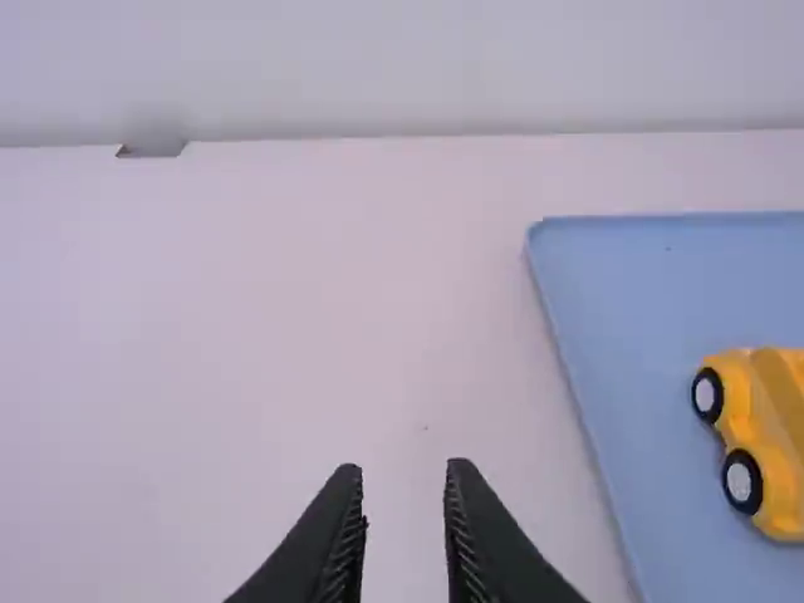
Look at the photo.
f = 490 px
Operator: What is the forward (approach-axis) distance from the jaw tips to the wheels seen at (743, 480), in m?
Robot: Approximately 0.098 metres.
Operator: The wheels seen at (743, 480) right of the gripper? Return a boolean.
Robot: true
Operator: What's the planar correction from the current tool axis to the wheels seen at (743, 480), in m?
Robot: Right by 0.156 metres and down by 0.097 metres.
